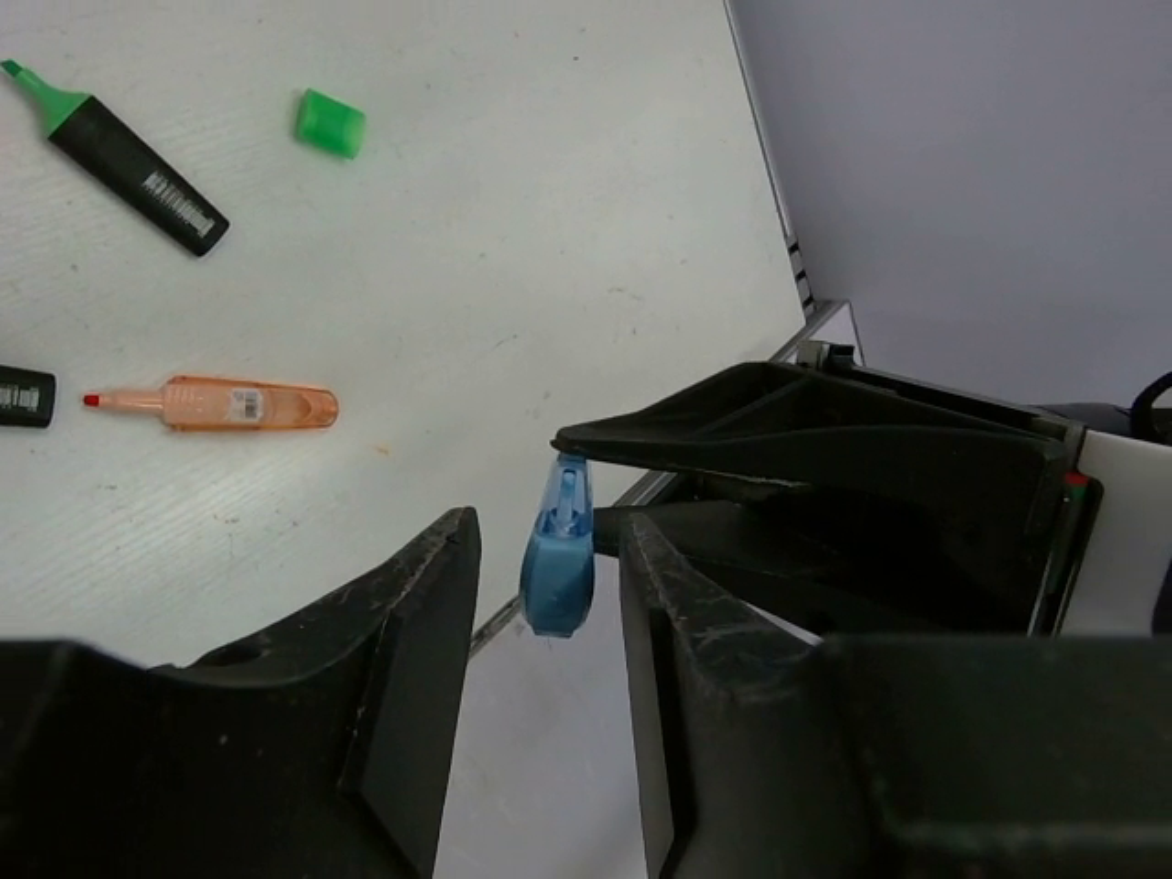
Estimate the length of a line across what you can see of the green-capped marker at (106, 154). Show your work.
Actual span ≈ 2.5 cm
Opposite edges: (92, 173), (128, 128)
Span in pixels = √((128 - 92)² + (173 - 128)²) = 58 px
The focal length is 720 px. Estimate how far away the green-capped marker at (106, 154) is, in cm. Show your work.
Depth = focal length × actual span / span in pixels = 720 × 2.5 / 58 = 31.0 cm
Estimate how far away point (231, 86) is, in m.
0.35
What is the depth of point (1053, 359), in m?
0.65
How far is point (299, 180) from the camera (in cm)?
37.7
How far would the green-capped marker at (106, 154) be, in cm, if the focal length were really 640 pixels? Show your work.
Depth = focal length × actual span / span in pixels = 640 × 2.5 / 58 = 27.6 cm
